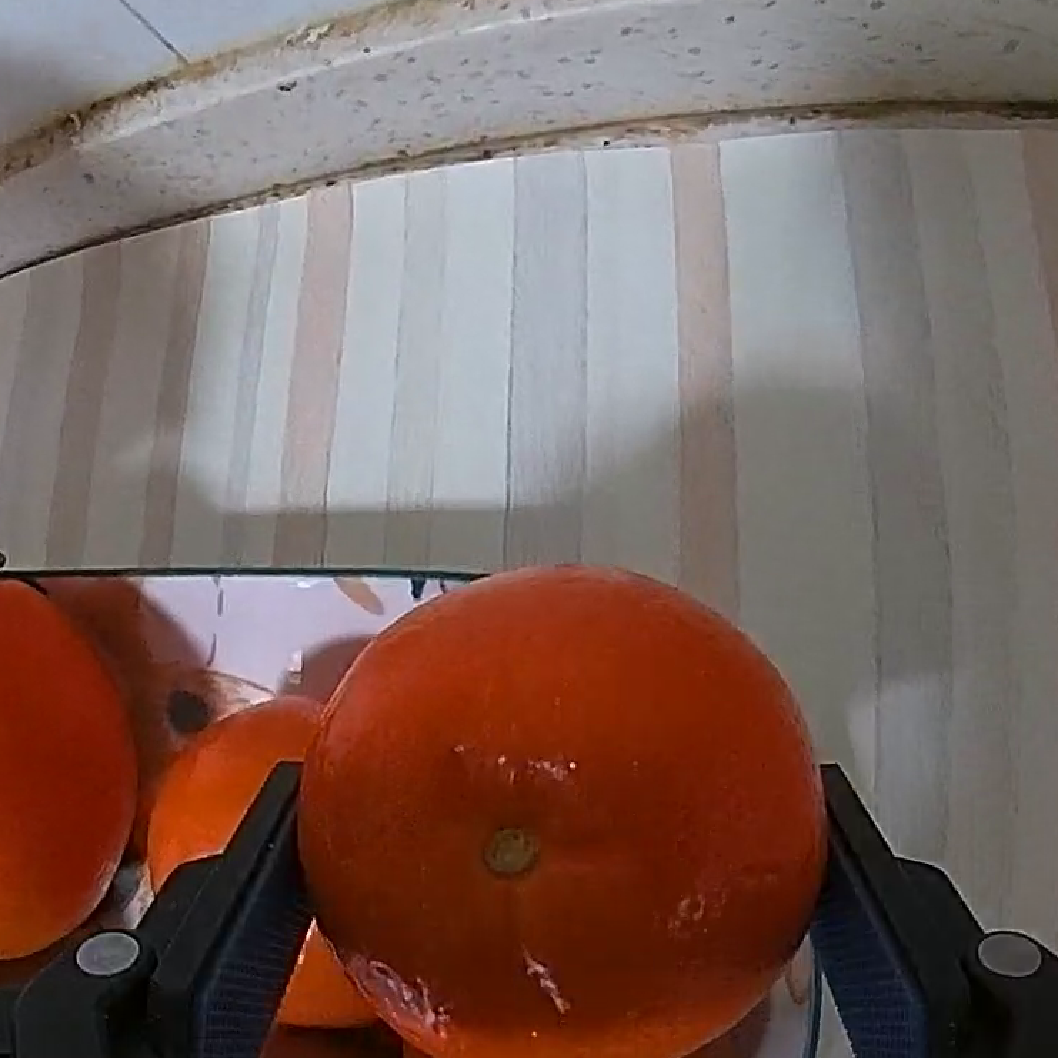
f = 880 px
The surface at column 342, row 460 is 0.00 meters above the table.
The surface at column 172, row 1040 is 0.12 meters above the table.
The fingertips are 0.05 meters off the table.
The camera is 0.18 meters above the table.
